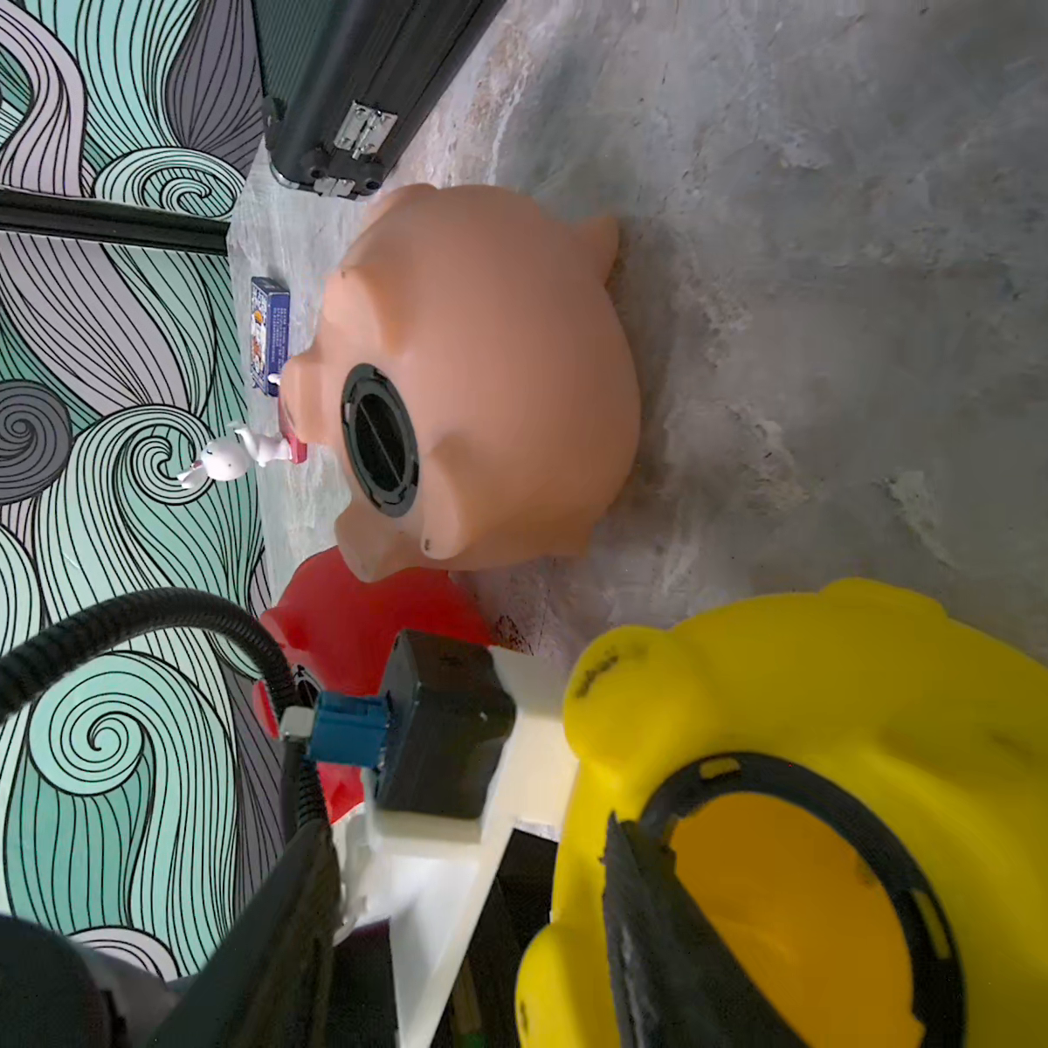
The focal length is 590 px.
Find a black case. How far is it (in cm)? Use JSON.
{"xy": [361, 63], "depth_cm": 25.9}
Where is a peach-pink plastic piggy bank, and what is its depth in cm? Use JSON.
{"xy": [465, 380], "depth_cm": 15.1}
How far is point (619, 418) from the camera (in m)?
0.17
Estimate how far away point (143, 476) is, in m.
0.71
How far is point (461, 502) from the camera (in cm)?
14.8
